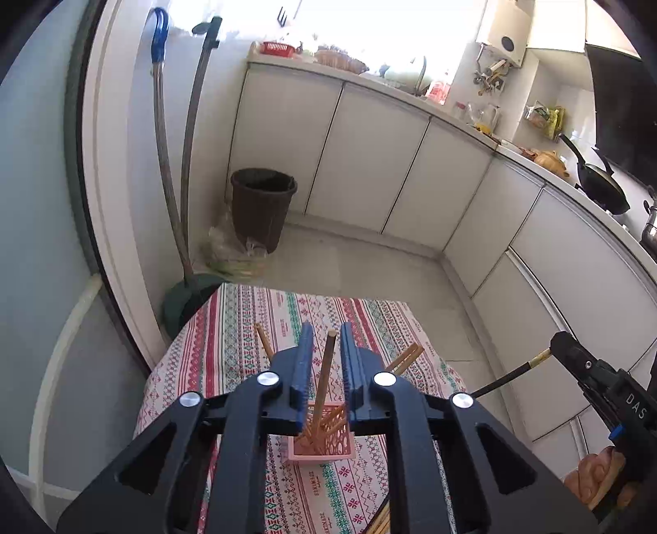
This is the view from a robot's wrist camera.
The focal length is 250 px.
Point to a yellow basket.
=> Not in frame
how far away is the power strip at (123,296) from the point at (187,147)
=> Not found
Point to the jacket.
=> Not in this picture
